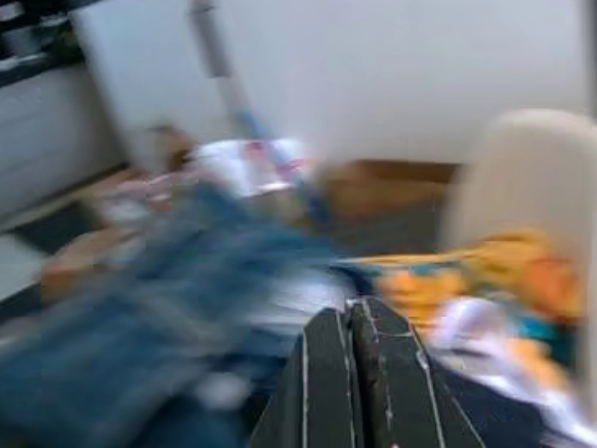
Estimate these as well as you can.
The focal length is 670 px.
The distance between the lens and the spot at pixel (x=284, y=407) is 7.9 centimetres.
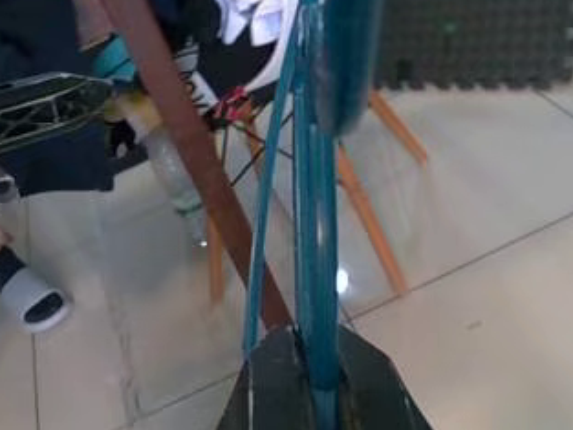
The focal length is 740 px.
The distance between the lens and the spot at pixel (x=367, y=418) is 7.8 centimetres.
